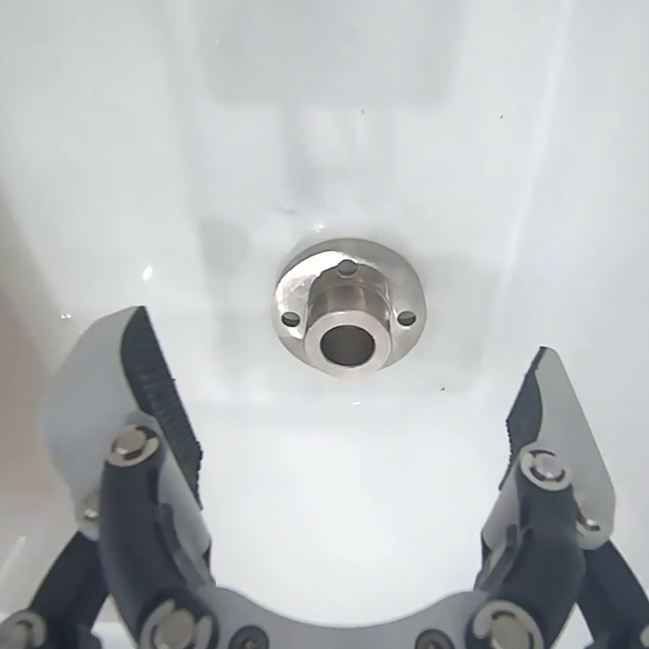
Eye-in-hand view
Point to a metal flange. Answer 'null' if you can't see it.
x=348, y=304
